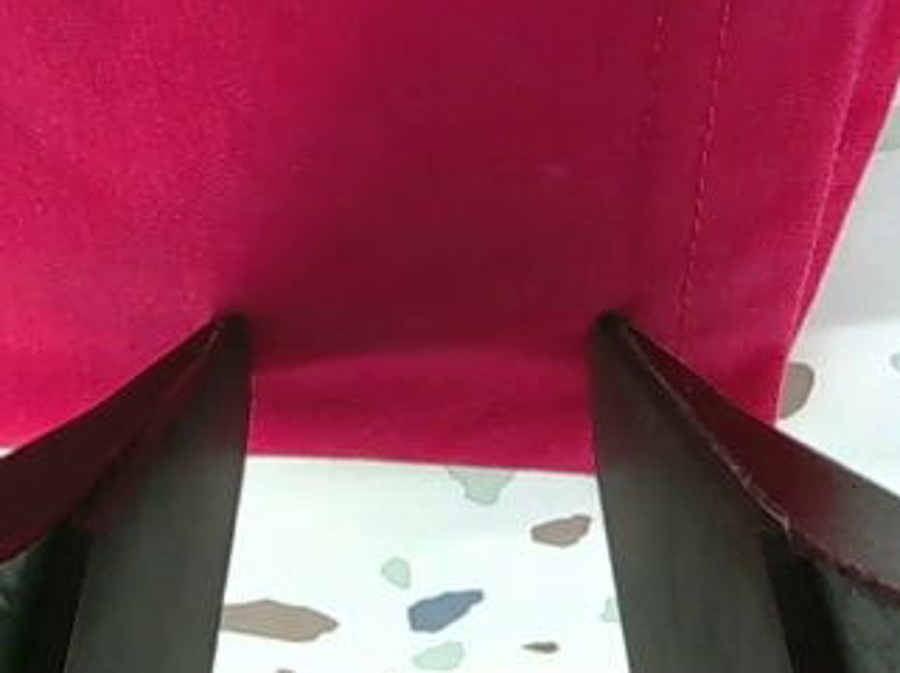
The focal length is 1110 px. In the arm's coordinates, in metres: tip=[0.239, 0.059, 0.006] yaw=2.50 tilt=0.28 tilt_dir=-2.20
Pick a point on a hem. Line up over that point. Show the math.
Hem: pixel (433, 365)
Spot straight below the gripper: (415, 346)
Gap right in the picture: about 0.002 m
Gap up in the picture: about -0.003 m
Picture right, in the arm's axes = (cos(yaw), sin(yaw)) = (cos(2.50), sin(2.50)) = (-0.801, 0.598)
Picture up, in the arm's axes = (-sin(yaw), cos(yaw)) = (-0.598, -0.801)
Move = gap right * picture right + gap up * picture up = 0.002 * (-0.801, 0.598) + (-0.003) * (-0.598, -0.801) = (0.000, 0.004) m
Target = tip + move = (0.239, 0.059) + (0.000, 0.004) = (0.239, 0.063) m
Length of the move = sqrt(0.000^2 + 0.004^2) = 0.004 m
Lined up already (within 0.02 m)? 0.004 < 0.02, so yes
